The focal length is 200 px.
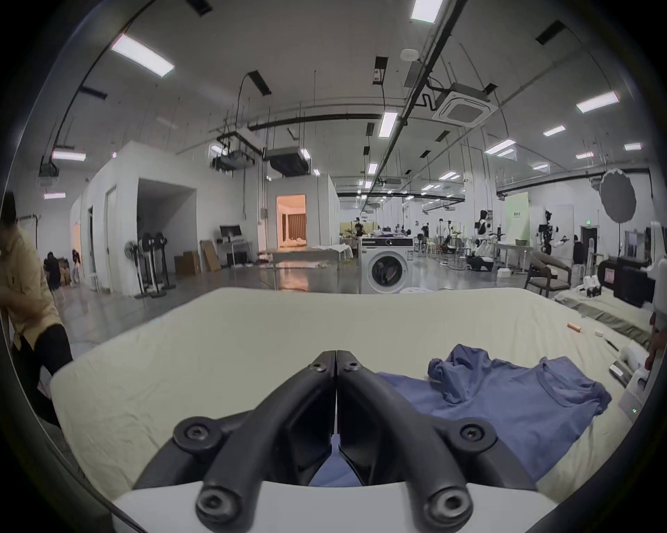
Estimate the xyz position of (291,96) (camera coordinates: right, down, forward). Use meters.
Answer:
(-1.247, -5.071, 4.288)

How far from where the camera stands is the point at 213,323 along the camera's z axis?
62.8cm

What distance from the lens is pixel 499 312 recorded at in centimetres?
62.4

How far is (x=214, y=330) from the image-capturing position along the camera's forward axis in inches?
22.82

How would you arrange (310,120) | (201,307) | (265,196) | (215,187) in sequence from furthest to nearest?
(265,196)
(215,187)
(310,120)
(201,307)

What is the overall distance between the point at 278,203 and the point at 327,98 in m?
4.095

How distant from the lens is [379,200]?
7.964 m

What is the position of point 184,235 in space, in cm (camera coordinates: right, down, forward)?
(-411.5, -88.7, 437.9)

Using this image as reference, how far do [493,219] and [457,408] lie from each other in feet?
25.379

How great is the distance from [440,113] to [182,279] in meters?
6.597

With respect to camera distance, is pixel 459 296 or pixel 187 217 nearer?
pixel 459 296

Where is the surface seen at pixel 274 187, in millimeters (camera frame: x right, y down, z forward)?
(-2180, -2895, 6596)

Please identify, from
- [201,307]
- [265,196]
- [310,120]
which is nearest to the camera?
[201,307]

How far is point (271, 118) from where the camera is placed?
5199 mm

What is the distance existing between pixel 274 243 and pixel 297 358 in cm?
686.7

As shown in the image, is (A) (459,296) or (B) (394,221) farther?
(B) (394,221)

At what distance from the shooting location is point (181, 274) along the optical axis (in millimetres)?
4303

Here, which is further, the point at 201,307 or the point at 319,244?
the point at 319,244

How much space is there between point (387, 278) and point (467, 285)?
5.746 feet

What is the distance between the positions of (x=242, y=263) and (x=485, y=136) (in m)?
9.947

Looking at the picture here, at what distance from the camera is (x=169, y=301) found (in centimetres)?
236.9

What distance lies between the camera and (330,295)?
998mm

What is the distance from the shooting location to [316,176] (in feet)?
21.416
